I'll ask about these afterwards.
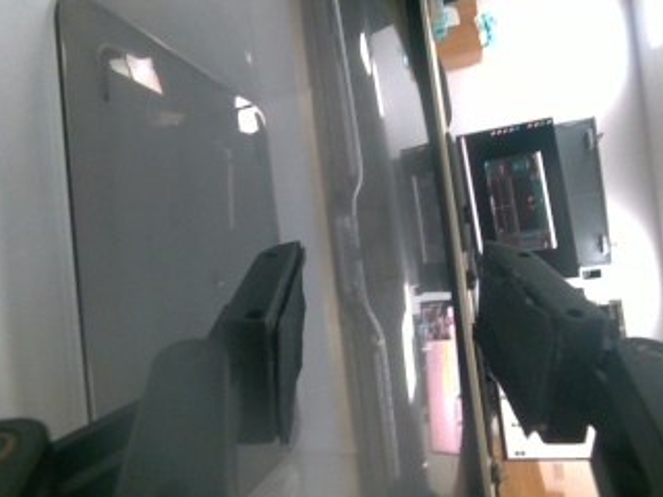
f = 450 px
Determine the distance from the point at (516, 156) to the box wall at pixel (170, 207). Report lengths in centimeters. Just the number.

167.9

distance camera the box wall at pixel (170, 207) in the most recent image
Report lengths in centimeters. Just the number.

20.5

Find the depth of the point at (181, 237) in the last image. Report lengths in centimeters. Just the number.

21.0

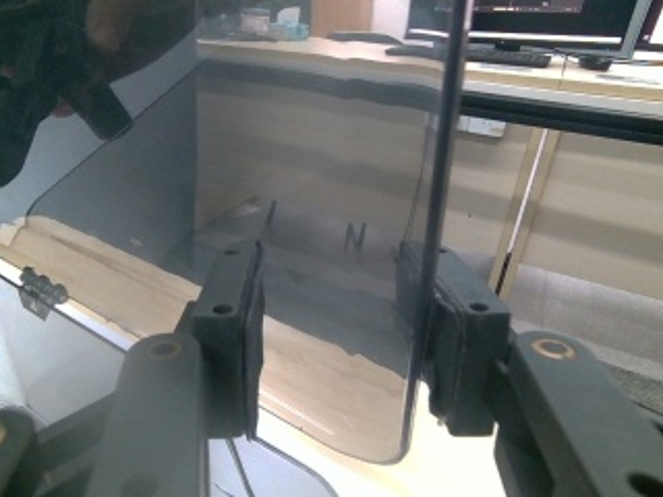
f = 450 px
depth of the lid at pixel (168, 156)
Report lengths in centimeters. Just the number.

11.0

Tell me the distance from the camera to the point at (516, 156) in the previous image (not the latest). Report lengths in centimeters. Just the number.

166.1

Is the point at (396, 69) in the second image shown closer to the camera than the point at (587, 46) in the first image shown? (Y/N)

Y

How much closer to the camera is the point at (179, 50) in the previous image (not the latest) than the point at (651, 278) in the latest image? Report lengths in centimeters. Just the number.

95.8

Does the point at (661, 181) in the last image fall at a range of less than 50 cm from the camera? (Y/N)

N

